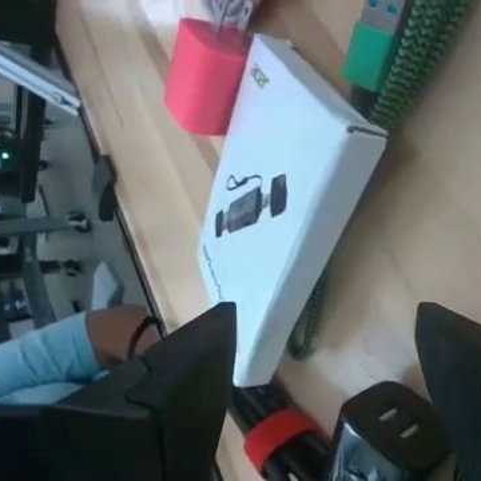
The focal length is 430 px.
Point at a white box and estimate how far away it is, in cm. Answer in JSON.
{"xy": [303, 147], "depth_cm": 13.4}
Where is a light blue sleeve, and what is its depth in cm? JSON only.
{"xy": [46, 358], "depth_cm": 71.7}
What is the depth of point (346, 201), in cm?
13.1
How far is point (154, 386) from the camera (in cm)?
6.3
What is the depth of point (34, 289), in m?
3.368
